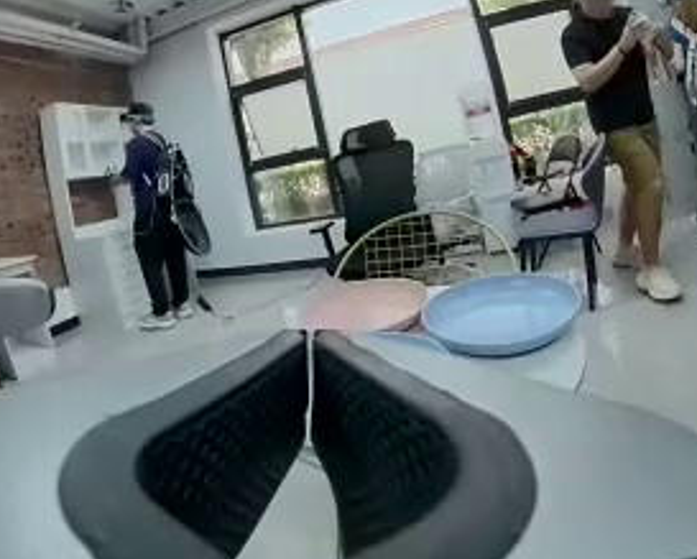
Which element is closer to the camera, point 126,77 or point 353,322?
point 353,322

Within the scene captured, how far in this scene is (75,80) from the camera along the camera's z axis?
9.148 ft

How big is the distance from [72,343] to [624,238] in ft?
12.308

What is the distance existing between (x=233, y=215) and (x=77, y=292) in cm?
159.7

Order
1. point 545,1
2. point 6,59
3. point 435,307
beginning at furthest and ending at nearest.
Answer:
point 545,1
point 6,59
point 435,307

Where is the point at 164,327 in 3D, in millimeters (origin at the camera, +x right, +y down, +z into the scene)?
(-1333, 415, 2787)

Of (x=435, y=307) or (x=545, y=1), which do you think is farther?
(x=545, y=1)

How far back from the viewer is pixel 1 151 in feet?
7.355

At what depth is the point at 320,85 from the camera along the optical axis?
333.1 centimetres

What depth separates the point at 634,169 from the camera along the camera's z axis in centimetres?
159.6

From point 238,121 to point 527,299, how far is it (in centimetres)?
366.6

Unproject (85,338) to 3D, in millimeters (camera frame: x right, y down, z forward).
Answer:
(-1979, 573, 2729)

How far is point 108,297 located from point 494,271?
2837 millimetres

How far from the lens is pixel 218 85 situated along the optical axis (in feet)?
10.890

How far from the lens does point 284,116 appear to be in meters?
3.534

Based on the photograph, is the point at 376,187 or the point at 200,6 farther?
the point at 200,6

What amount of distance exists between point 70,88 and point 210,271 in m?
2.321

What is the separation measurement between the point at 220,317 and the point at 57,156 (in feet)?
6.177

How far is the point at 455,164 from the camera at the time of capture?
247.3 centimetres

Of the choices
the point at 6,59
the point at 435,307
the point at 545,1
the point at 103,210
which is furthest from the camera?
the point at 103,210

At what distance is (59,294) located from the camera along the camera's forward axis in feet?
9.283

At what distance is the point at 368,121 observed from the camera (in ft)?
10.926

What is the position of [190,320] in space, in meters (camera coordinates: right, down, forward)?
(-1.168, 0.350, 2.871)
